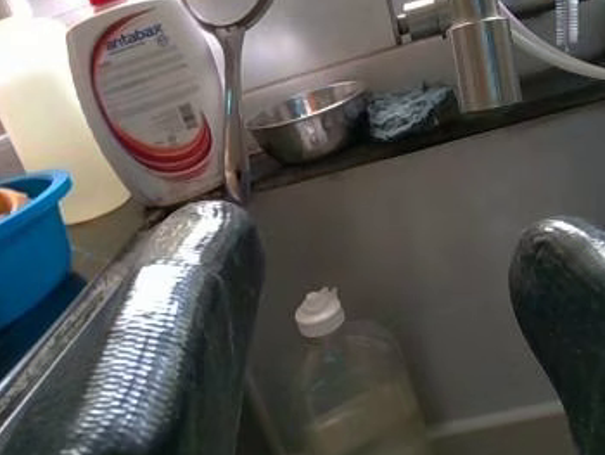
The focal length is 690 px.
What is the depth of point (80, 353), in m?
0.062
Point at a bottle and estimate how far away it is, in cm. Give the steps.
Location: (363, 421)
Edges: (306, 425), (412, 390)
Size in pixels = √((412 - 306)² + (425 - 390)²) = 112 px
Real size ≈ 7.3 cm
Depth = focal length × real size / size in pixels = 690 × 7.3 / 112 = 45.0 cm
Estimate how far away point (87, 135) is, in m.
0.474
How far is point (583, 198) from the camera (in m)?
0.443
